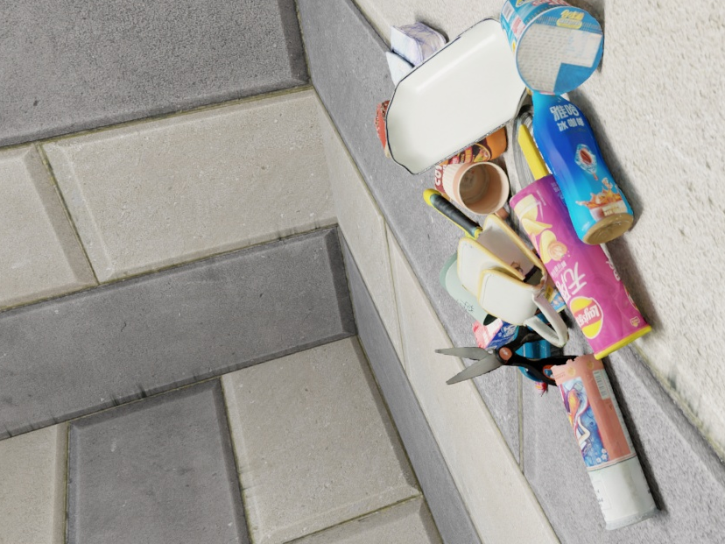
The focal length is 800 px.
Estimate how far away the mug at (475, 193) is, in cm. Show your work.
Edges: (439, 190), (509, 190)
Actual size parallel to the image plane ≈ 11.1 cm
Size in the image = 509 - 439 = 70 px
Depth = focal length × actual size / size in the image = 800 × 11.1 / 70 = 126.9 cm
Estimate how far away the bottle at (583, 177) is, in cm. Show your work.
Edges: (536, 91), (605, 243)
Actual size parallel to the image plane ≈ 18.9 cm
Size in the image = √((605 - 536)² + (243 - 91)²) = 167 px
Depth = focal length × actual size / size in the image = 800 × 18.9 / 167 = 90.5 cm
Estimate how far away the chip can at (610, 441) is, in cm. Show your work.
Edges: (574, 358), (633, 524)
Actual size parallel to the image plane ≈ 22.8 cm
Size in the image = √((633 - 574)² + (524 - 358)²) = 176 px
Depth = focal length × actual size / size in the image = 800 × 22.8 / 176 = 103.6 cm
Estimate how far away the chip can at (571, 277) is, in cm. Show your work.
Edges: (532, 182), (625, 346)
Actual size parallel to the image plane ≈ 21.7 cm
Size in the image = √((625 - 532)² + (346 - 182)²) = 189 px
Depth = focal length × actual size / size in the image = 800 × 21.7 / 189 = 91.9 cm
